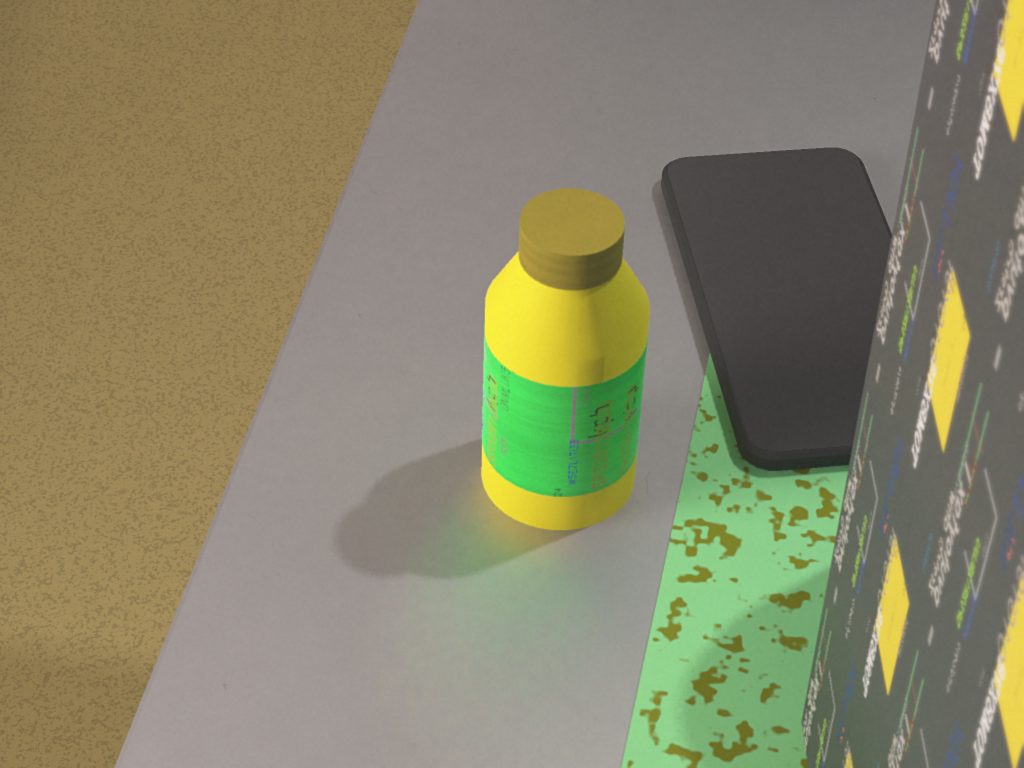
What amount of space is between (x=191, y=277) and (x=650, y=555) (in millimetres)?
1489

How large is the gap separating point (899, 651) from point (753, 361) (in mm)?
242

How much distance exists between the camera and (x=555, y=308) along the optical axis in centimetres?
63.2

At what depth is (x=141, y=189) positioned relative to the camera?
2.212 metres

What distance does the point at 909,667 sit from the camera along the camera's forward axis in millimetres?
486

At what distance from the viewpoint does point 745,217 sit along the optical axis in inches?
30.80

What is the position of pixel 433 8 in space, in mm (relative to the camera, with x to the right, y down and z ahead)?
(-31, -150, 886)

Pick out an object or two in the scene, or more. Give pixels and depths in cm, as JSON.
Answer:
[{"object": "phone", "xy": [784, 292], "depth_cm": 75.4}]

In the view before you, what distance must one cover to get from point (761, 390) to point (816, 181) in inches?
4.43

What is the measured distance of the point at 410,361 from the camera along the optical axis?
0.738m

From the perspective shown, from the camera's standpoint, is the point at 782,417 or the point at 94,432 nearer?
the point at 782,417

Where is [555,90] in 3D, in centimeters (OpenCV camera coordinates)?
(1.7, -11.2, 84.9)

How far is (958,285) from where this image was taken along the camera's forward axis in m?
0.442

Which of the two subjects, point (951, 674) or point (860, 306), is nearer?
point (951, 674)

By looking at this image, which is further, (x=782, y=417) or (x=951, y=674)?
(x=782, y=417)

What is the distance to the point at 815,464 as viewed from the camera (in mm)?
703

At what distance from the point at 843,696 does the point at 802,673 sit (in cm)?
8.0

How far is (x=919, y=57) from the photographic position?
2.855 feet
